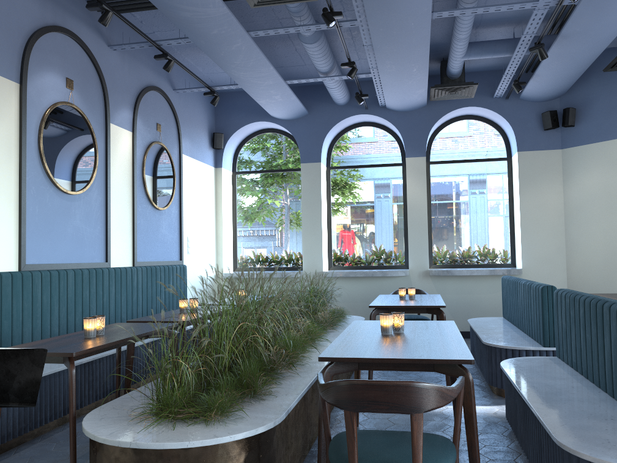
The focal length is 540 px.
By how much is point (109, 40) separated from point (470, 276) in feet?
18.5

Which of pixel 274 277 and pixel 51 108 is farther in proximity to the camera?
pixel 274 277

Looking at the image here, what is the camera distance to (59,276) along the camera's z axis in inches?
188

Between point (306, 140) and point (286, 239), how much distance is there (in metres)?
1.66

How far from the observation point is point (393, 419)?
4.02m

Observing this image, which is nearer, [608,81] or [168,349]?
[168,349]

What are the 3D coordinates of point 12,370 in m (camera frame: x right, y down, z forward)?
(-0.41, 0.19, 0.75)

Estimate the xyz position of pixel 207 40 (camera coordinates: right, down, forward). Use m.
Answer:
(-1.00, -1.89, 5.39)

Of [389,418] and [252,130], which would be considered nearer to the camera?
[389,418]

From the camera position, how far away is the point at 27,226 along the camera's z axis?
177 inches

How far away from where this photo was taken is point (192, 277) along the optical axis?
25.3ft

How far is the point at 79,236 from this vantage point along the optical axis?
5.18 metres

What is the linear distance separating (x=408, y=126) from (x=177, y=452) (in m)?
6.73

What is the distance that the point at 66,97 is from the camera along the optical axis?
5.04 m

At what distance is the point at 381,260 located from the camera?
8.64m

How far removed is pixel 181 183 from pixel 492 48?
170 inches

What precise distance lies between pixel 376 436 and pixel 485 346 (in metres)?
2.96

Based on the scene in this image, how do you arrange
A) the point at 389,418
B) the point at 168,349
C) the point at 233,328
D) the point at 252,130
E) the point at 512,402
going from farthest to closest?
the point at 252,130 → the point at 389,418 → the point at 512,402 → the point at 233,328 → the point at 168,349

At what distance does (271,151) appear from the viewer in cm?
908

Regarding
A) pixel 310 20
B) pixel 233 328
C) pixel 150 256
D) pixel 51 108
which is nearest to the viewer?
pixel 233 328

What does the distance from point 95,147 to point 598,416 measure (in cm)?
487

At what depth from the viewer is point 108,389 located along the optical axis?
458 centimetres

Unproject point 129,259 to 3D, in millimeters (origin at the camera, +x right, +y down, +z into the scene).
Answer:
(-2000, 314, 6058)
